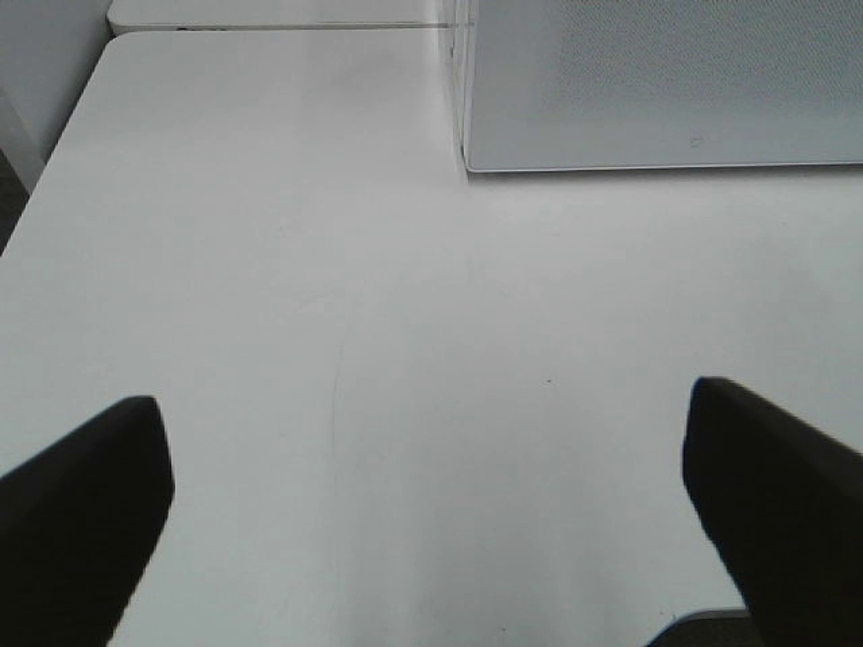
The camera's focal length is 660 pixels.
In the tool frame, what's the up-or-down component of the offset to the microwave located at (568, 84) from the tool axis, in centimetres? Format: JSON Count up as positive.
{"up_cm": 4.4}
Along the approach direction, how far is the microwave located at (568, 84) past the fingertips, in centimetres? Format: JSON
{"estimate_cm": 38.9}
How far do I shift left or right to line up with the microwave located at (568, 84), in centimetres? Format: JSON Count left as positive.
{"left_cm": -10.4}
